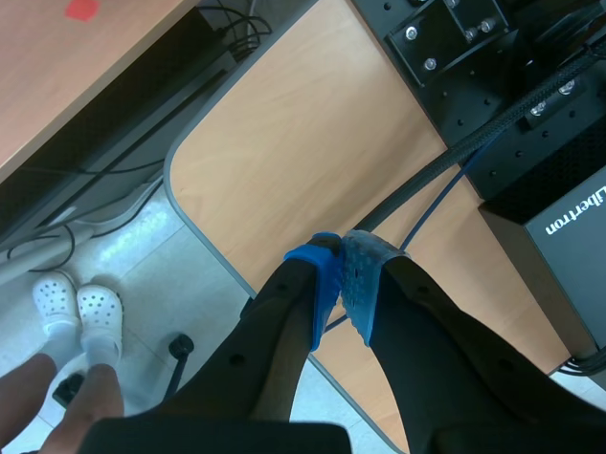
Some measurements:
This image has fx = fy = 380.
Of the two, point (185, 358) and point (287, 297), the one nearest the camera is point (287, 297).
The distance from the camera to point (330, 363) exceeds that to point (407, 314) by 31.4 cm.
The distance from the camera to point (455, 32) is 31.6 cm.
The estimated distance from point (330, 363) to point (455, 32) is 33.9 cm.
Between point (96, 397) and point (193, 139), the lens is nearest to point (193, 139).
